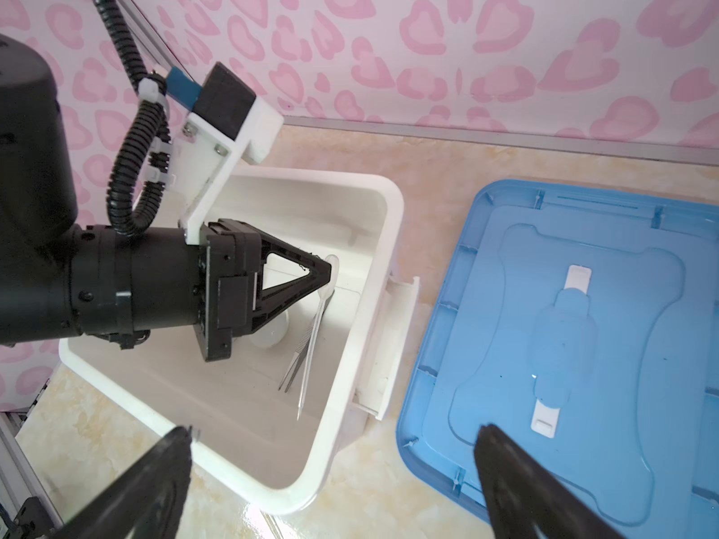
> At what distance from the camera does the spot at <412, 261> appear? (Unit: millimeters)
It's 403 millimeters away.
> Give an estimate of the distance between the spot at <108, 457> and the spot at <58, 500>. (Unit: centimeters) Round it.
Around 10 centimeters.
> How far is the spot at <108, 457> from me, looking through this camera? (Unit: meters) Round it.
I'd say 0.42 meters.
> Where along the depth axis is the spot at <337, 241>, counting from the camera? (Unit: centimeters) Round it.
Around 35 centimeters.
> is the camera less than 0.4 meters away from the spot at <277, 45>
Nope.
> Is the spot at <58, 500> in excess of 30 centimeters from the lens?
Yep.
